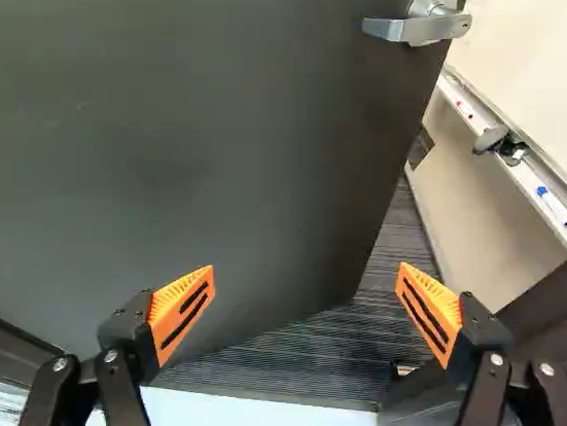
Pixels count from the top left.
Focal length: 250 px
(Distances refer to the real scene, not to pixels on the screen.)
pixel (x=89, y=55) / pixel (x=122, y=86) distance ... 4.1 cm.
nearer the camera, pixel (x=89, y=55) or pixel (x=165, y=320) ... Pixel (x=165, y=320).
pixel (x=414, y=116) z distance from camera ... 48.5 cm.
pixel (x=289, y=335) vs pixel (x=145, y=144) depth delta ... 61.1 cm.
